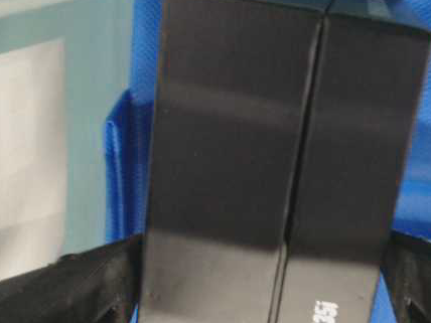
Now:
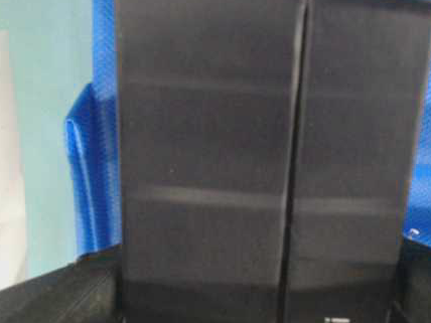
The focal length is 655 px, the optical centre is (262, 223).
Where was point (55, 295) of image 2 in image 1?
on the gripper
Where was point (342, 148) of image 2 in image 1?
moved
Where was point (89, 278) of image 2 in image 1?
on the gripper
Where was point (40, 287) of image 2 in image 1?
on the gripper
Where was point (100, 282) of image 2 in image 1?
on the gripper
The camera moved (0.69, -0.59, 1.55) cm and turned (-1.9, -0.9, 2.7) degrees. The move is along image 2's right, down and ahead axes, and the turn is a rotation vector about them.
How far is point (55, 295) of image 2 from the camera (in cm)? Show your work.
In image 1: it moves with the camera, so can't triangulate
Depth ≈ 10.5 cm
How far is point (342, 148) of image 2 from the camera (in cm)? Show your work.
In image 1: it moved, so can't triangulate
Depth ≈ 11.1 cm
